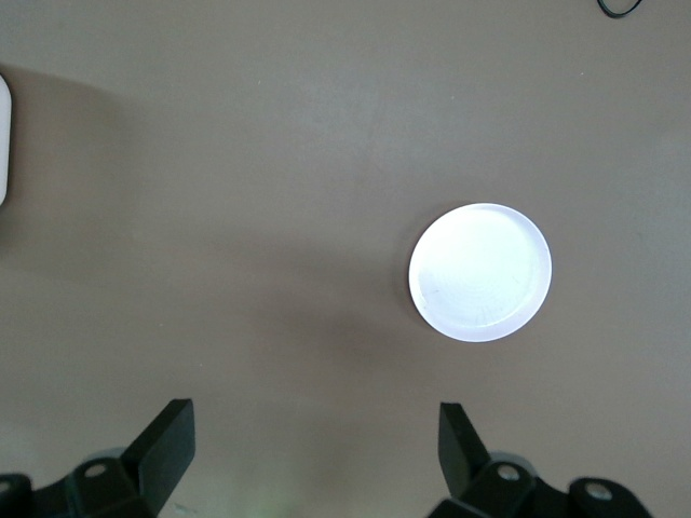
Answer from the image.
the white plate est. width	187 mm.
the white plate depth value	555 mm.
